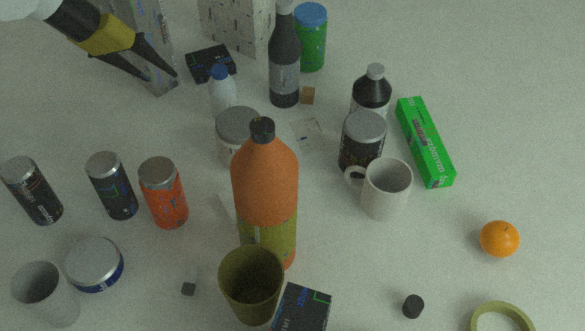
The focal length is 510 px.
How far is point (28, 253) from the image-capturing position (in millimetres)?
827

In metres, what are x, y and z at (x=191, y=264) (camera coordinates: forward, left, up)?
(0.801, 0.160, -0.156)

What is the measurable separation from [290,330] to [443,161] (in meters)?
0.450

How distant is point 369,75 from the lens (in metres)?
0.874

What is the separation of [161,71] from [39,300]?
0.478 m

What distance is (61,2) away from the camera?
663mm

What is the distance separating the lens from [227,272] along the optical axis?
0.718 m

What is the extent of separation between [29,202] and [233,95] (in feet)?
1.284

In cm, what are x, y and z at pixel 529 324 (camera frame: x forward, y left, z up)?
(74.5, -34.2, -23.0)

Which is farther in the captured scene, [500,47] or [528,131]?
[500,47]

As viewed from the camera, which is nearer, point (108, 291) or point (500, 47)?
point (108, 291)

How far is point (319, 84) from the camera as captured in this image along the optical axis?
3.510 ft

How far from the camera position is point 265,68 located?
3.597ft

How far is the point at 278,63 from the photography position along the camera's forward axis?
0.934 meters

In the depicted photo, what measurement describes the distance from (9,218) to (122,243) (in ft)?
0.682

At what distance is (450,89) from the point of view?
1.065 metres

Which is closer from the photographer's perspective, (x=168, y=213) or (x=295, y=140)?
(x=168, y=213)
